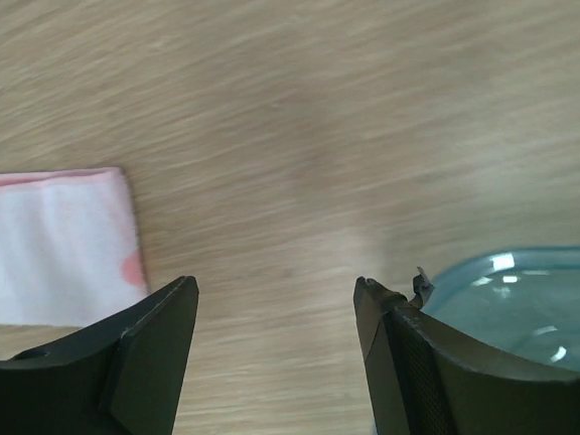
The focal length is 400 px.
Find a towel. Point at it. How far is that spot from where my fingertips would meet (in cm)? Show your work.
Where the fingertips would meet: pixel (274, 289), depth ≈ 14.9 cm
Towel: pixel (48, 247), depth ≈ 33.6 cm
Forward = object depth - fingertip depth = 33.6 - 14.9 = 18.7 cm
Right of the fingertips ≈ -19.7 cm
Down from the fingertips ≈ -1.3 cm
Distance = sqrt(forward^2 + right^2 + down^2) = sqrt(18.7^2 + (-19.7)^2 + (-1.3)^2) = 27.2 cm
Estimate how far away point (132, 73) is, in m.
0.299
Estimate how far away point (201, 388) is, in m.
0.359
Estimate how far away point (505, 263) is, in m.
0.270
